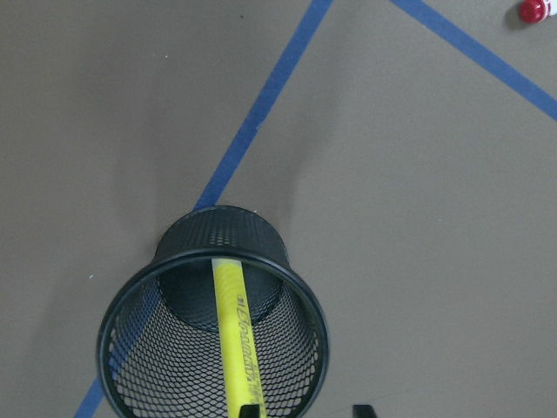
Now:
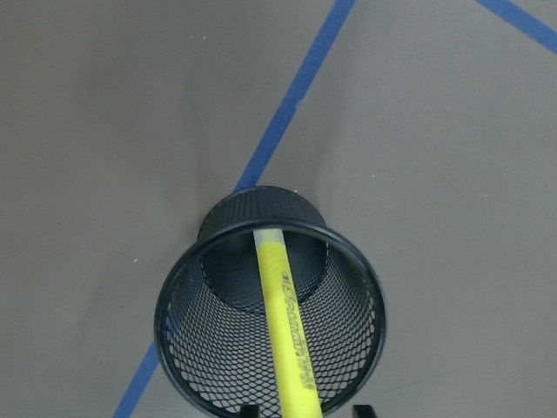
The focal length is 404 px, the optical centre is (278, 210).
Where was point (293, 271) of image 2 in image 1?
[250, 292]
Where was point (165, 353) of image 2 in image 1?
[108, 381]
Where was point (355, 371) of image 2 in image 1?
[299, 398]
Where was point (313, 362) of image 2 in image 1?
[263, 386]
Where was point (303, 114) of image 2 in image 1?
[264, 136]
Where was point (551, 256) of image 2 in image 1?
[502, 279]
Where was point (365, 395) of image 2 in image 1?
[320, 413]
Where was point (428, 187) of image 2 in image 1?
[385, 211]
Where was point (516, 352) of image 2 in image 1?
[467, 371]
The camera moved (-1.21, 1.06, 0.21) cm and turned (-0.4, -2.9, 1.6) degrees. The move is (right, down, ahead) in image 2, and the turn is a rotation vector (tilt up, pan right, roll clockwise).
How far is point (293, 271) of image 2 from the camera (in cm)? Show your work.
Same point in image 1: (250, 292)
Lens distortion: small
Without the rotation = (250, 292) rotated by (0.4, 2.9, -1.6) degrees = (273, 289)
Disparity in x = 273 − 293 = -20 px
Pixels from centre = 273 − 278 = -5 px
Depth = (focal length × move right − pixels from centre × move ahead) ÷ disparity = (404 × (-1.21) − (-5) × 0.21) ÷ (-20) = (-488.84 − (-1.05)) ÷ (-20) = -487.79 ÷ (-20) = 24.4 cm
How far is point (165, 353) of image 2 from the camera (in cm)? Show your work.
Same point in image 1: (108, 381)
Lens distortion: small
Without the rotation = (108, 381) rotated by (0.4, 2.9, -1.6) degrees = (137, 379)
Disparity in x = 137 − 165 = -28 px
Pixels from centre = 137 − 278 = -141 px
Depth = (focal length × move right − pixels from centre × move ahead) ÷ disparity = (404 × (-1.21) − (-141) × 0.21) ÷ (-28) = (-488.84 − (-29.61)) ÷ (-28) = -459.23 ÷ (-28) = 16.4 cm
